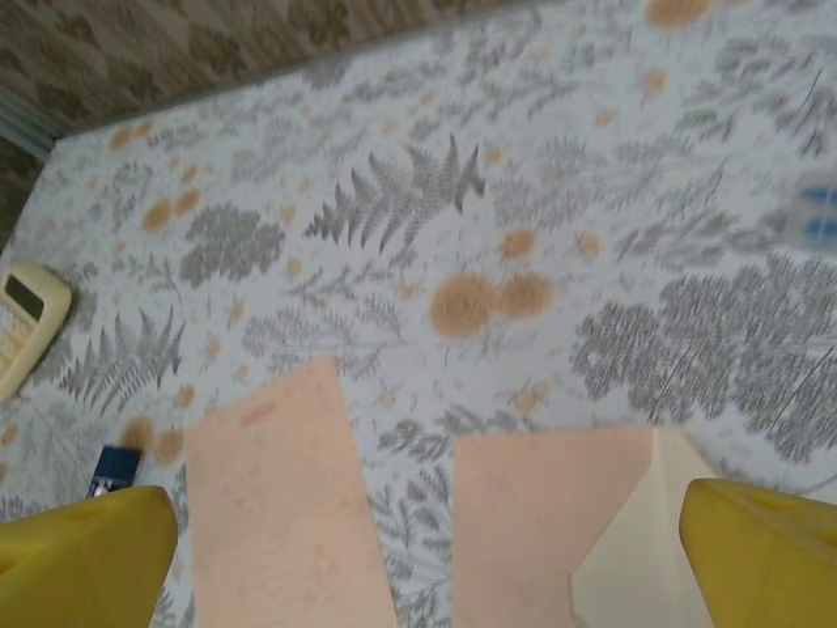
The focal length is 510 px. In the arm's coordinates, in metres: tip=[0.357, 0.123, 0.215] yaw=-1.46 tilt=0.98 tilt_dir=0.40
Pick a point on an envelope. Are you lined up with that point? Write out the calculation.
Envelope: at (539, 497)
Going straight down, the gripper lands at: (585, 550)
Offset right in the picture: about -0.020 m
Offset up in the picture: about 0.026 m
Picture right, in the arm's axes = (cos(yaw), sin(yaw)) = (cos(-1.46), sin(-1.46)) = (0.111, -0.994)
Picture up, in the arm's axes = (-sin(yaw), cos(yaw)) = (0.994, 0.111)
Move = offset right * picture right + offset up * picture up = -0.020 * (0.111, -0.994) + 0.026 * (0.994, 0.111) = (0.024, 0.023) m
New position = tip + move = (0.357, 0.123) + (0.024, 0.023) = (0.381, 0.146) m
Length of the move = sqrt(0.024^2 + 0.023^2) = 0.033 m
Lined up (within 0.02 m)? 0.033 >= 0.02, so no
